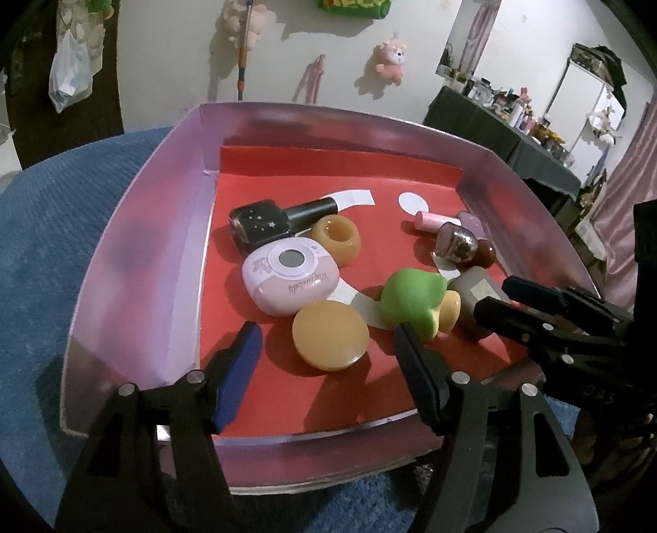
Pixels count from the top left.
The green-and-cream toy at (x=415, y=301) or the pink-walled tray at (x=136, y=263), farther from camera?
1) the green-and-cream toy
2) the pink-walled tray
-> 1
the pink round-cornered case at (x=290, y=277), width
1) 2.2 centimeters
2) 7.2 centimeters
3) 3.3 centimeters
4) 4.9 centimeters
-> 4
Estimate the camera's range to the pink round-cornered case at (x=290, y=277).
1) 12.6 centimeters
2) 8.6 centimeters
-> 1
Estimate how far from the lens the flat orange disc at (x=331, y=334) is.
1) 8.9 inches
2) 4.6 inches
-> 2
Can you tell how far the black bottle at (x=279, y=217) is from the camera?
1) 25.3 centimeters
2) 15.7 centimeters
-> 2
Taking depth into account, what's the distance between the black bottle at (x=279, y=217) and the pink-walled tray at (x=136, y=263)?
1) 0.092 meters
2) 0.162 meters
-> 1
